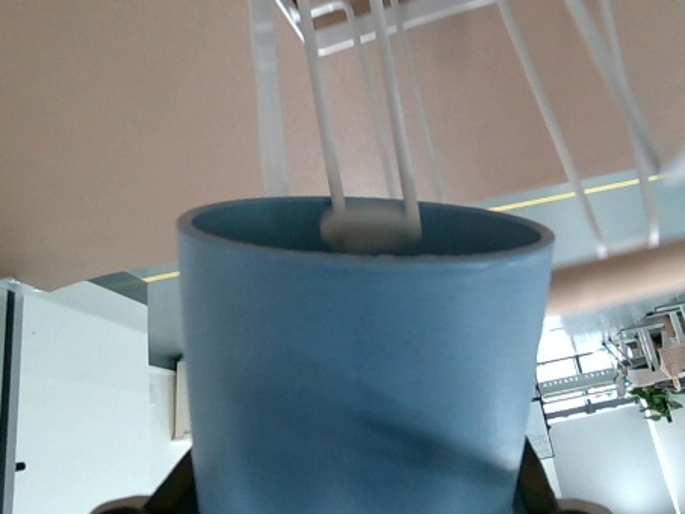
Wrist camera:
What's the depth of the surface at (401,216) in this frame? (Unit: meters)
0.152
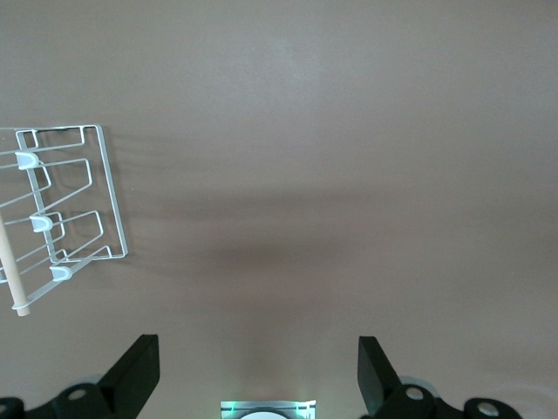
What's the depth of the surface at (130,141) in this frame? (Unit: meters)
0.550
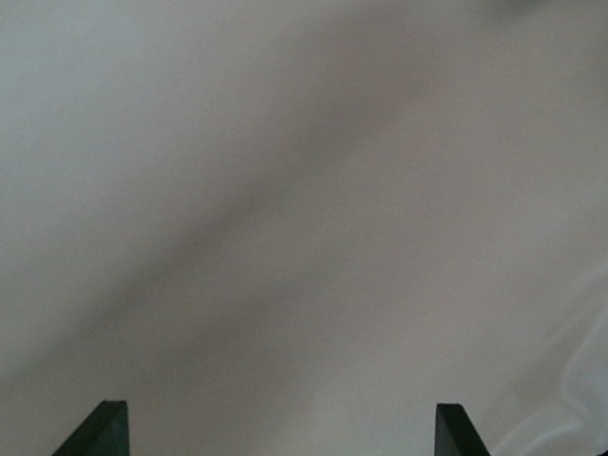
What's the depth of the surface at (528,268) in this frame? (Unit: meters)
0.689
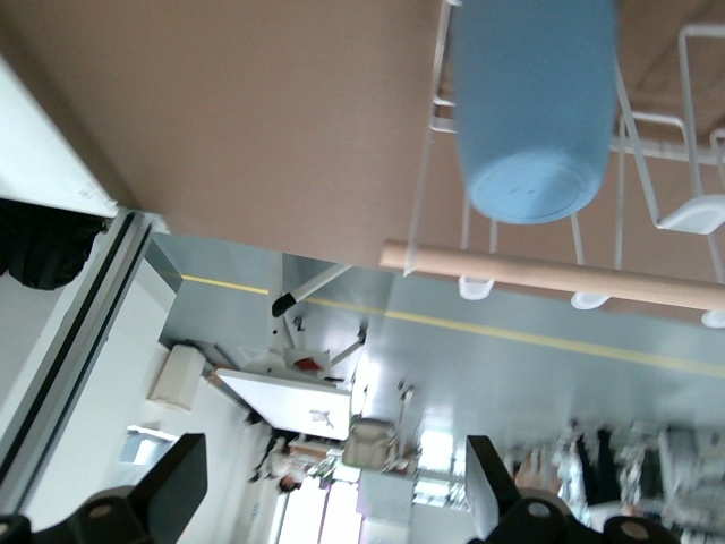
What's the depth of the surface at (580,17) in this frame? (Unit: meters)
0.188
